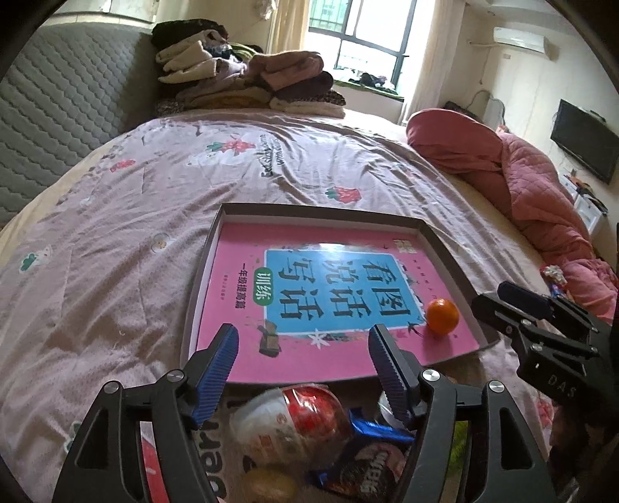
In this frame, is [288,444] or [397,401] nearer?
[397,401]

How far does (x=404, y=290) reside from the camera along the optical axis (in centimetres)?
26.3

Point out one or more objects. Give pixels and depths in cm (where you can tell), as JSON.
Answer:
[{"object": "blue snack pack", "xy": [371, 461], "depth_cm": 10.4}, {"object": "orange", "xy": [442, 315], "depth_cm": 20.5}, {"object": "patterned sheet", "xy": [116, 252], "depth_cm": 22.6}, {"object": "red-and-white packet", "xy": [294, 422], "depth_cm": 11.1}, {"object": "shallow box tray", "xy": [441, 248], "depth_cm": 30.3}, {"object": "pink quilt", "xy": [522, 170]}]

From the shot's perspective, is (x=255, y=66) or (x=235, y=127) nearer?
(x=235, y=127)

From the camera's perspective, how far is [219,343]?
9.6 centimetres

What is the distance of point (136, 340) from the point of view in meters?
0.17

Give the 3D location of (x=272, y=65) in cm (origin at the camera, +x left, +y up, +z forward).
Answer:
(15.9, 94.5, 82.5)

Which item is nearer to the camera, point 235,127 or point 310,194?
point 310,194

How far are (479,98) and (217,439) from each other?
3854mm

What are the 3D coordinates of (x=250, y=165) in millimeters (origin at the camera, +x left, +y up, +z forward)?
(109, 199, 435)

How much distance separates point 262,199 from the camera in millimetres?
359

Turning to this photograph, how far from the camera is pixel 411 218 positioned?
340 mm

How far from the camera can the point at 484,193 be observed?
2.087 ft

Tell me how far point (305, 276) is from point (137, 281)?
184 mm

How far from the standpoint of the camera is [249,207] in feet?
0.98

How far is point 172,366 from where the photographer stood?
0.16 metres

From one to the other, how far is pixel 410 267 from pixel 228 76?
122.0 centimetres

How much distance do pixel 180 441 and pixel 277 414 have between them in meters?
0.08
